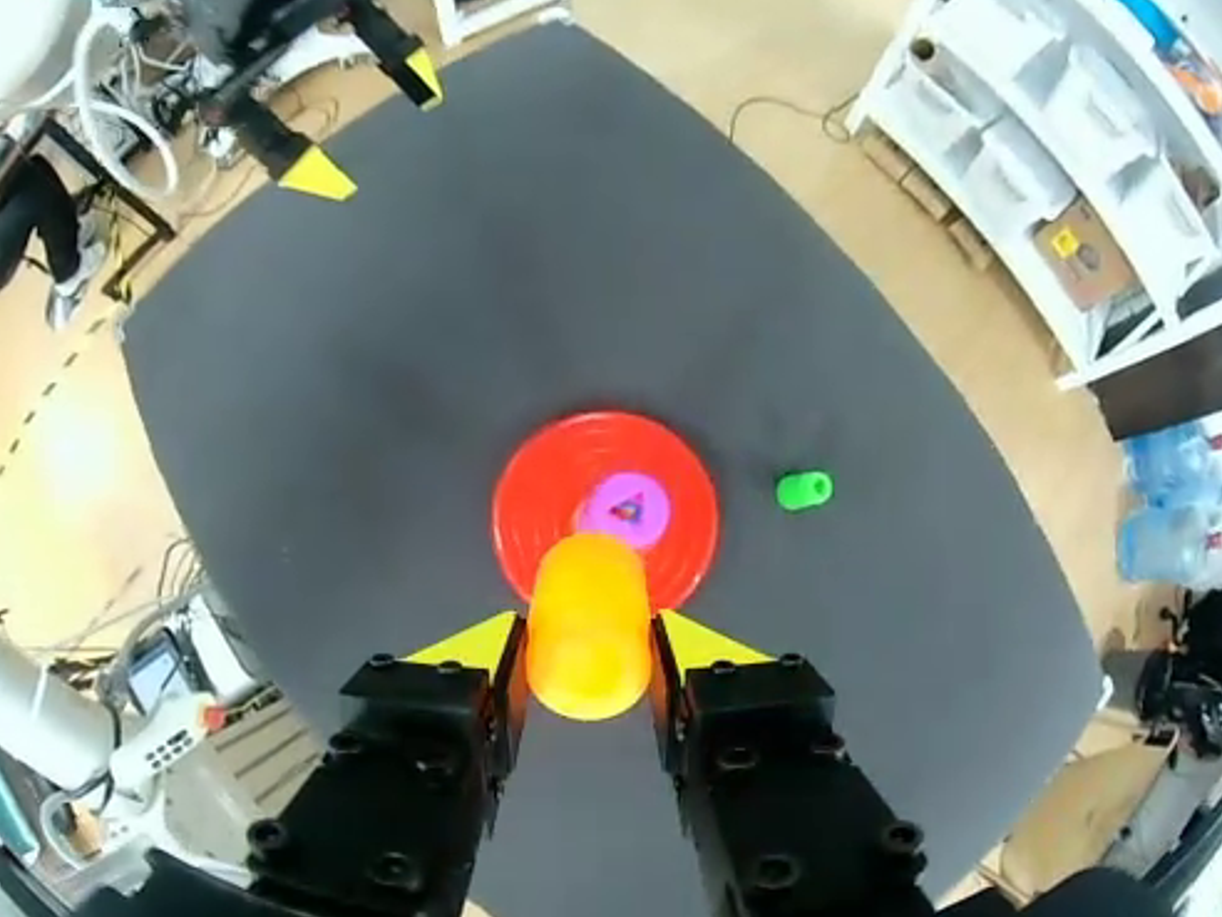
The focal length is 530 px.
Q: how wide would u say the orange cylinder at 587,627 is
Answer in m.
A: 0.026 meters
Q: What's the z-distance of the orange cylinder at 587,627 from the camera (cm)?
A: 10.2 centimeters
